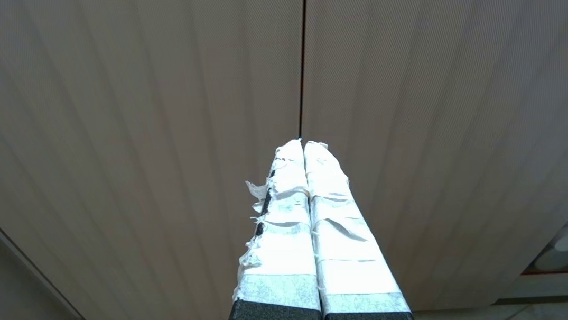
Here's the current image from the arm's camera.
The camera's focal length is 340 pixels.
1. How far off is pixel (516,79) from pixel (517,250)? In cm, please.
36.0 cm
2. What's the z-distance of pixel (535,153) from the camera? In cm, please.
43.1 cm
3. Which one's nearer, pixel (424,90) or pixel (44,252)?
Pixel (424,90)
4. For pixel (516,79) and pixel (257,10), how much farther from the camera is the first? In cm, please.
6.8 cm
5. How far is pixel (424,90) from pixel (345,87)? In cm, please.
8.2 cm
